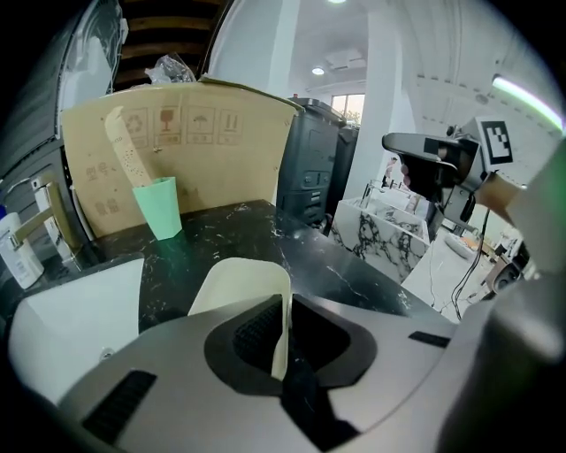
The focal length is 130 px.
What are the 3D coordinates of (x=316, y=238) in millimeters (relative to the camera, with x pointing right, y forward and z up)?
(57, 242, -20)

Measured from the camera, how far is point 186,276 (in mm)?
137

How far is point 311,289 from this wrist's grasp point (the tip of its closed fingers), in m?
0.049

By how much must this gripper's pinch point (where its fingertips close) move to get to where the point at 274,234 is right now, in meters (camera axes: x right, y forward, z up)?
(-0.027, 0.128, 0.040)

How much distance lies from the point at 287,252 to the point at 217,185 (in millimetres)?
224

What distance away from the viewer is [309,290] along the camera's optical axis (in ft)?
0.481

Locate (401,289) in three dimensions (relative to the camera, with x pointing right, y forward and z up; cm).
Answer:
(16.9, 14.8, -9.1)

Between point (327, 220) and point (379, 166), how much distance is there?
694 mm

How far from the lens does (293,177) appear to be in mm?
820

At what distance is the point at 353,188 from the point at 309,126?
63.2 centimetres

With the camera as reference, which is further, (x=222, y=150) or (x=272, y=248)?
(x=222, y=150)

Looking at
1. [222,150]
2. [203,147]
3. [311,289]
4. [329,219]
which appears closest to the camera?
[311,289]

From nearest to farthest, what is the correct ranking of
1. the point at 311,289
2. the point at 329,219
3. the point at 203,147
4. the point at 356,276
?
the point at 311,289 < the point at 356,276 < the point at 203,147 < the point at 329,219

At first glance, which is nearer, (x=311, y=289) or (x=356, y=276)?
(x=311, y=289)

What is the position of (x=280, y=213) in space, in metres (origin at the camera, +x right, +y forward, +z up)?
(-0.010, 0.315, 0.033)

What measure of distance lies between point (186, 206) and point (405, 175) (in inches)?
16.80

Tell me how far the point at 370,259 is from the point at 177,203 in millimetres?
746

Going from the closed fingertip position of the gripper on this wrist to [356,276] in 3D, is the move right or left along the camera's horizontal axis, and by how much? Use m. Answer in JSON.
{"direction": "right", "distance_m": 0.093}

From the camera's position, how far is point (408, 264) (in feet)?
1.407

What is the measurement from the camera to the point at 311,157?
0.809 m

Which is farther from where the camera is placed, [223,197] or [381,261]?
[381,261]

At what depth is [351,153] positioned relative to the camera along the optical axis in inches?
42.05

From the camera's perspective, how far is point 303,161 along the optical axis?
794 mm

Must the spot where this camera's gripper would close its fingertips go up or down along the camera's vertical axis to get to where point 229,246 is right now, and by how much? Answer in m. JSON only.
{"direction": "up", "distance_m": 0.024}

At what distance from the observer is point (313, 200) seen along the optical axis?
3.351 feet

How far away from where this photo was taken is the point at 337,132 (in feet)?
2.791
